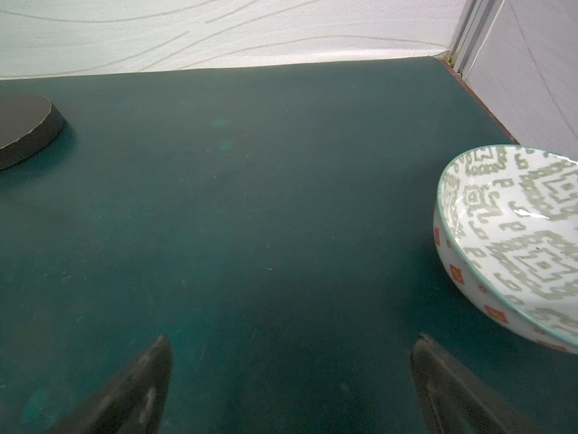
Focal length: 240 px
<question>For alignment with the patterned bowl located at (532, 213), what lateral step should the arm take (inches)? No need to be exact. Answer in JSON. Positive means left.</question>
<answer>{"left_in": -7}</answer>
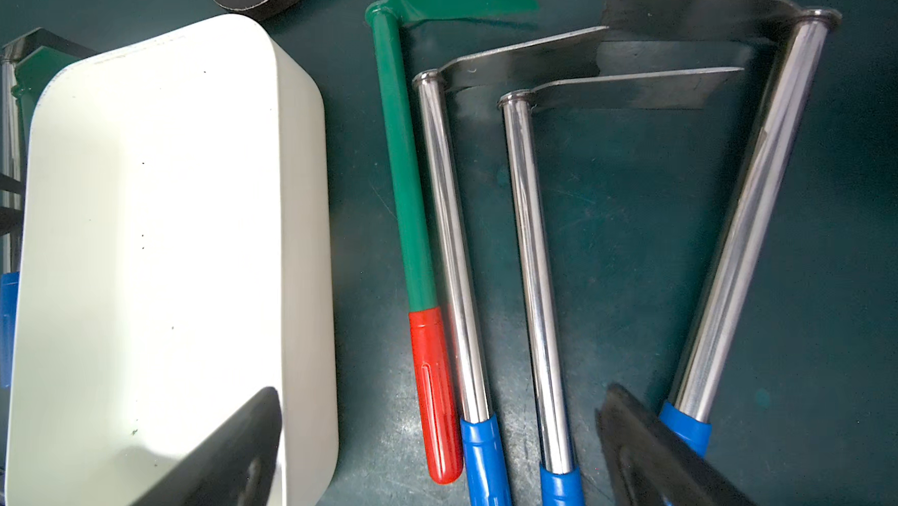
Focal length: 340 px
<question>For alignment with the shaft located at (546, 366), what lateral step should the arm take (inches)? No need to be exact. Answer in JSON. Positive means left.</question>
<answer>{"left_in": -3}</answer>
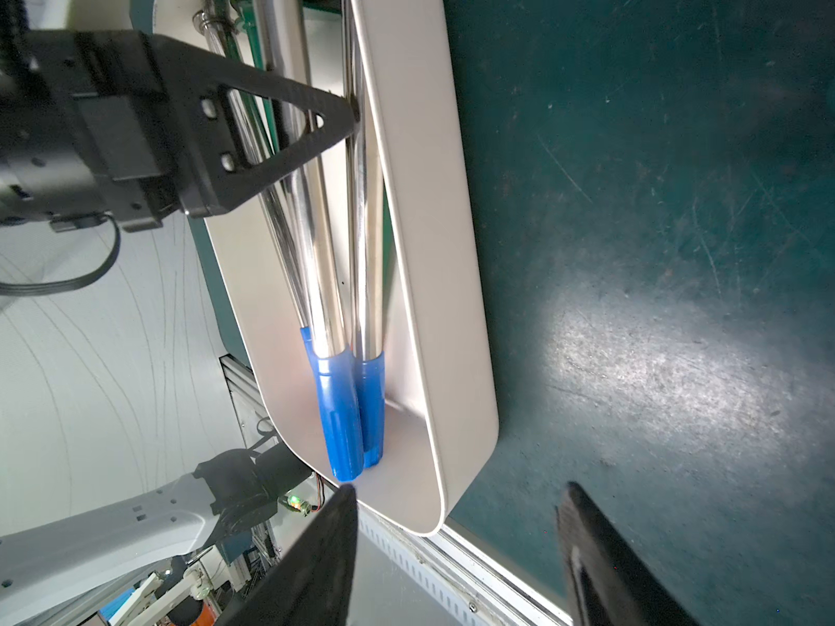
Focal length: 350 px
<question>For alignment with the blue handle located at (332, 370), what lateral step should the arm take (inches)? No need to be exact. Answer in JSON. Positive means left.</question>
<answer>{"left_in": 3}</answer>
